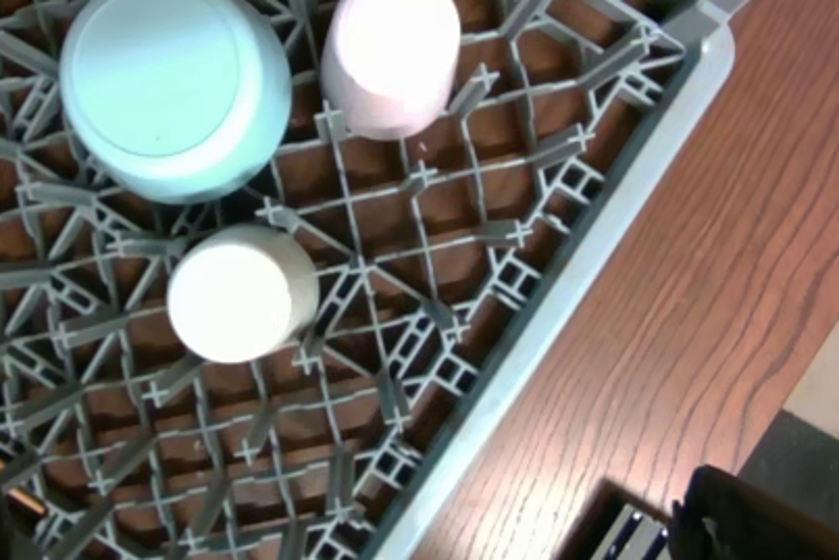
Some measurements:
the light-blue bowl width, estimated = 0.113 m.
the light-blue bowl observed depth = 0.318 m.
